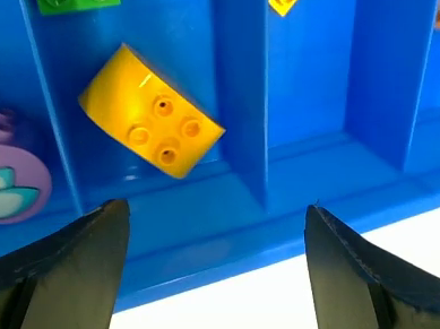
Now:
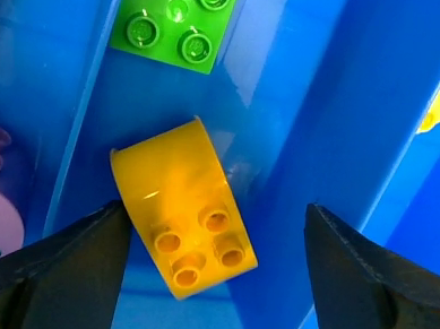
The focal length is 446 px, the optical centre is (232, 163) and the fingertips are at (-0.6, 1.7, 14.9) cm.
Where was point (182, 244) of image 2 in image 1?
[151, 134]
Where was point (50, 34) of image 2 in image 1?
[1, 25]
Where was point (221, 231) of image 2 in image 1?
[172, 113]
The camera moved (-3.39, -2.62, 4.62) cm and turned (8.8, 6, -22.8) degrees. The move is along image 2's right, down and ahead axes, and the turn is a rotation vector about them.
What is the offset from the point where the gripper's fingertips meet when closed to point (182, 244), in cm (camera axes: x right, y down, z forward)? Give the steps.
In image 1: (151, 134)
Lens distortion: small
Without the rotation = (151, 134) rotated by (-8.8, -6, 22.8) degrees = (108, 162)
Disparity in y = 162 - 244 = -82 px
Pixels from centre = 162 - 163 = -1 px
Depth = (focal length * move down - pixels from centre * move ahead) / disparity = (446 * (-2.62) - (-1) * 4.62) / (-82) = (-1168.52 - (-4.62)) / (-82) = -1163.9 / (-82) = 14.2 cm
Right of the camera = (x - centre x) * depth / focal length = (182 - 232) * 14.2 / 446 = -1.6 cm
Down from the camera = (y - centre y) * depth / focal length = (244 - 163) * 14.2 / 446 = 2.6 cm
Offset = (right, down, depth) - fingertips = (-1.6, 2.6, 14.2) - (-0.6, 1.7, 14.9) = (-1.0, 0.9, -0.7) cm
Is that point where the fingertips would close? yes
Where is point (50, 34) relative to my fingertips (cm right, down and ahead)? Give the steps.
In image 1: (1, 25)
Lens distortion: small
Without the rotation = (1, 25) rotated by (-8.8, -6, 22.8) degrees = (13, 3)
Disparity in x = 13 - 50 = -37 px
Pixels from centre = 13 - 232 = -219 px
Depth = (focal length * move right - pixels from centre * move ahead) / disparity = (446 * (-3.39) - (-219) * 4.62) / (-37) = (-1511.94 - (-1011.78)) / (-37) = -500.16 / (-37) = 13.5 cm
Right of the camera = (x - centre x) * depth / focal length = (50 - 232) * 13.5 / 446 = -5.5 cm
Down from the camera = (y - centre y) * depth / focal length = (34 - 163) * 13.5 / 446 = -3.9 cm
Offset = (right, down, depth) - fingertips = (-5.5, -3.9, 13.5) - (-0.6, 1.7, 14.9) = (-4.9, -5.6, -1.4) cm
Is that point where the fingertips would close? no
